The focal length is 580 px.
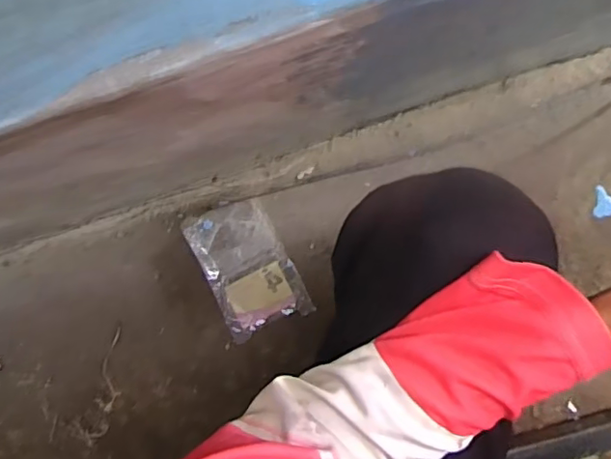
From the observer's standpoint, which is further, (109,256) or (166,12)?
(109,256)

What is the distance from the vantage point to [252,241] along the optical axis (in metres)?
0.759

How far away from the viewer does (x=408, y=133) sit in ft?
2.408

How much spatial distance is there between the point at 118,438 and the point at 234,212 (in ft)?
1.116

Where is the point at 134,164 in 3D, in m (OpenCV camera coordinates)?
(-0.133, -0.050, 0.452)

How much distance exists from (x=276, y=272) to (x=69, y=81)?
49.4 centimetres

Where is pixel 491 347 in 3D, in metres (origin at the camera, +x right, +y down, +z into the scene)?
(0.106, 0.068, 0.337)

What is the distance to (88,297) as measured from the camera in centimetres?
77.8

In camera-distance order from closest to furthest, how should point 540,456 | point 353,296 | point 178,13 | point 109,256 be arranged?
point 178,13
point 353,296
point 540,456
point 109,256

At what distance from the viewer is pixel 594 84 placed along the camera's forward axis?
0.722 m

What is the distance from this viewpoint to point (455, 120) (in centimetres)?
72.9

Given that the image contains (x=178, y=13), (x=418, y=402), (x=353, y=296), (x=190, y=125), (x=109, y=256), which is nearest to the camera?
(x=178, y=13)

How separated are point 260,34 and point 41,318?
653 mm

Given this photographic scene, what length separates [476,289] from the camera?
1.147 feet

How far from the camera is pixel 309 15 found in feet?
0.903

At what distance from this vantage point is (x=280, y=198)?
0.754 m

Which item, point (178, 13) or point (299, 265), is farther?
point (299, 265)

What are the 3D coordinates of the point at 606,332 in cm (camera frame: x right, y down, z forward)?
(16.1, 5.5, 31.7)

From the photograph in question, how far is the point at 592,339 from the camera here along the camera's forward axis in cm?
31.9

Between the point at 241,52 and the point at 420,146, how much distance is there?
0.483 meters

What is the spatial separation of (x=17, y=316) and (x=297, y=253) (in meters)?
0.402

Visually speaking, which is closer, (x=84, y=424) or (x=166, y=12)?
(x=166, y=12)

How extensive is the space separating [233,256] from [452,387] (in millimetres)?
461
